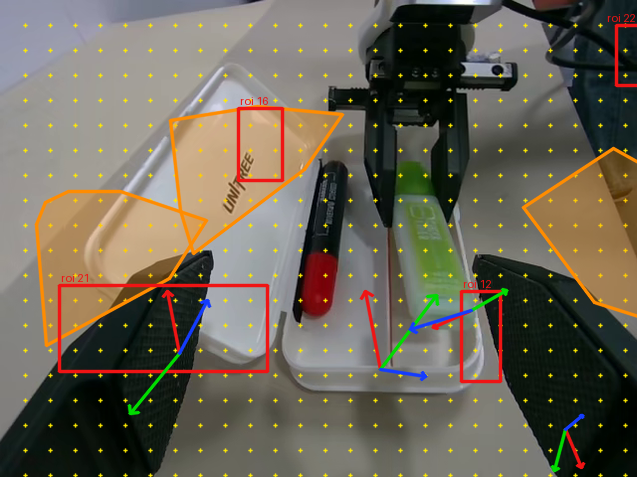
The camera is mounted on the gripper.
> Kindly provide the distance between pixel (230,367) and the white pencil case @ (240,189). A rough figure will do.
approx. 0.09 meters
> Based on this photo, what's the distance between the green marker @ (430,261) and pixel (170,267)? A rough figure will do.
approx. 0.12 meters
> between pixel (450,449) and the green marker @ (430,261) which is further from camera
the green marker @ (430,261)
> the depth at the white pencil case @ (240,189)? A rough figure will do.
approx. 0.21 meters
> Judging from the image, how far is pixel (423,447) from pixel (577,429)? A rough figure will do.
approx. 0.10 meters
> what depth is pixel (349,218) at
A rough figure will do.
approx. 0.24 meters
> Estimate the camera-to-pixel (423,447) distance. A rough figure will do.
approx. 0.15 meters
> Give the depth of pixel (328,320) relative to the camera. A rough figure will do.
approx. 0.20 meters
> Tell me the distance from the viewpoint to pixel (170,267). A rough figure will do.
approx. 0.08 meters
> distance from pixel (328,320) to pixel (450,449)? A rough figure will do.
approx. 0.08 meters
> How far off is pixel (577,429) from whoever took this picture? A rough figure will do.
approx. 0.06 meters
